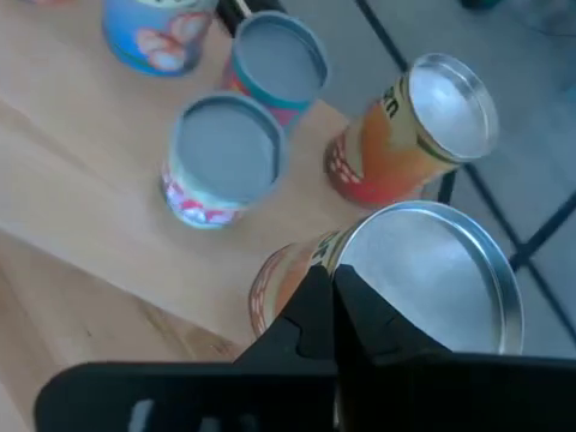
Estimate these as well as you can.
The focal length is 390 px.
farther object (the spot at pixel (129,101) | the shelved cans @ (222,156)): The spot at pixel (129,101)
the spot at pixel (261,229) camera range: 264 millimetres
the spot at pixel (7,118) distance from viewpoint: 221 millimetres
